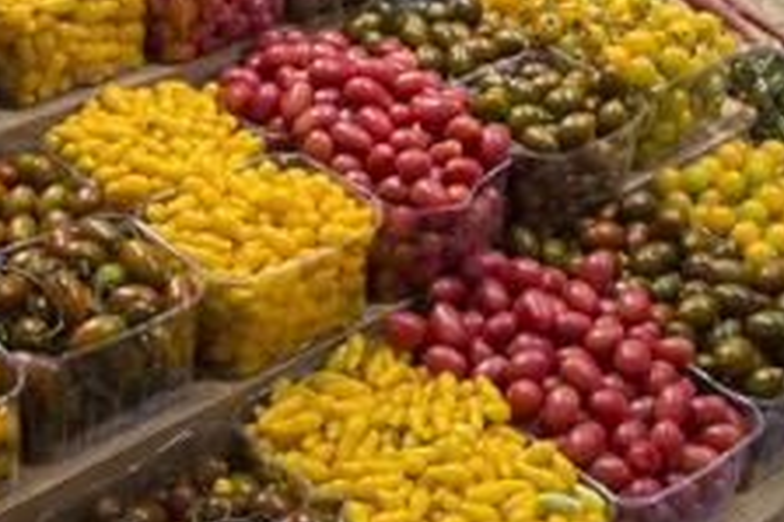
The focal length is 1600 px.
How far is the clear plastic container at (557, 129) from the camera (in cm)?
251.0
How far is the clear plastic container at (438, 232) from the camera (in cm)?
233.0
